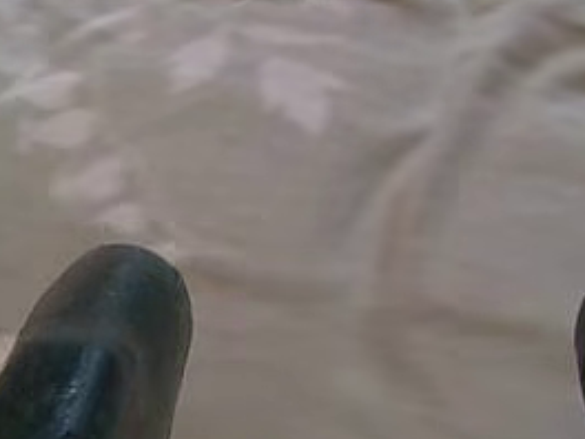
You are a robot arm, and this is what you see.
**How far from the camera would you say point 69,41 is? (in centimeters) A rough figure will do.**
36 cm

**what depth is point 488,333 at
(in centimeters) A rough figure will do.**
30 cm

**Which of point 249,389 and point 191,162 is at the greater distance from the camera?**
point 191,162

